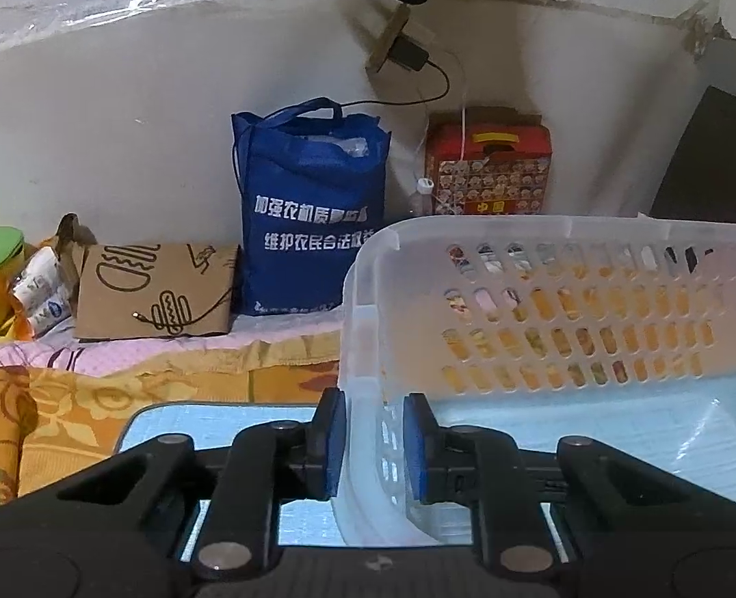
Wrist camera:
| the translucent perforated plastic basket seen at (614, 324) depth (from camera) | 28 centimeters |
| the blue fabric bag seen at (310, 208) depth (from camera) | 81 centimeters |
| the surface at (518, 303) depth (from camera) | 27 centimeters |
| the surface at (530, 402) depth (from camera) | 30 centimeters |
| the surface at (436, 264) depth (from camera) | 26 centimeters |
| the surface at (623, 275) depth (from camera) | 27 centimeters |
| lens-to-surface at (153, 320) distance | 84 centimeters |
